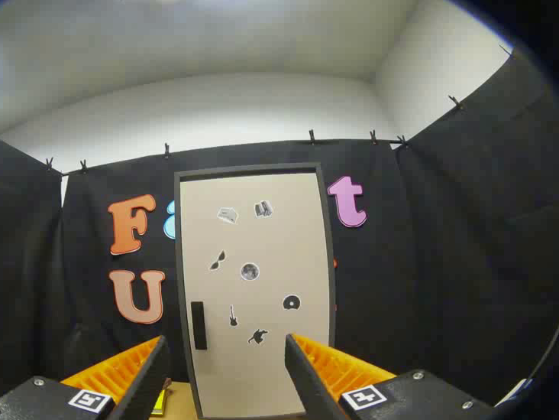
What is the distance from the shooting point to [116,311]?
0.846 metres

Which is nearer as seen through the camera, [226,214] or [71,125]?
[226,214]

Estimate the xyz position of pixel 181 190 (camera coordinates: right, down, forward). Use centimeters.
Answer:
(-23.1, -5.6, 56.3)

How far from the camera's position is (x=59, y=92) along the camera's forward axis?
57.59 inches

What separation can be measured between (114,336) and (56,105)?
262.6cm

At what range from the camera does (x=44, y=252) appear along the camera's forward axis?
28.68 inches

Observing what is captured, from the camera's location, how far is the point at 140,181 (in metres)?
1.034

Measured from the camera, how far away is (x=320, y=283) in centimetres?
54.8

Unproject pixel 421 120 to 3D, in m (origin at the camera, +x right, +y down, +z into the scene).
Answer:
(1.096, -0.778, 1.537)

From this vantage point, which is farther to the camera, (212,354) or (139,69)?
(139,69)

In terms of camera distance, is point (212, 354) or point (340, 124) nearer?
point (212, 354)

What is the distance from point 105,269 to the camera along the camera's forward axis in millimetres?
891

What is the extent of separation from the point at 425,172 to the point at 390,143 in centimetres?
26.7

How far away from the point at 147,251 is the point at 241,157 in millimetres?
641

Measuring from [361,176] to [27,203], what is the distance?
1.588m

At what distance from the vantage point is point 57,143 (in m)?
1.489

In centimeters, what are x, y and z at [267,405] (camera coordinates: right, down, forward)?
(0.4, 56.1, 45.1)

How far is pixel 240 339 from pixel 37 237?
3.376ft

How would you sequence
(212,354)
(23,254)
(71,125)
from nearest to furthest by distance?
(212,354), (23,254), (71,125)

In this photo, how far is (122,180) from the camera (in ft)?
3.356

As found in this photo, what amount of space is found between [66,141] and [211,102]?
1.322 metres

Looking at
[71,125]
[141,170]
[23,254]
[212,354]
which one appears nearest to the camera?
[212,354]

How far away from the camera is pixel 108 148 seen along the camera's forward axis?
1530 millimetres
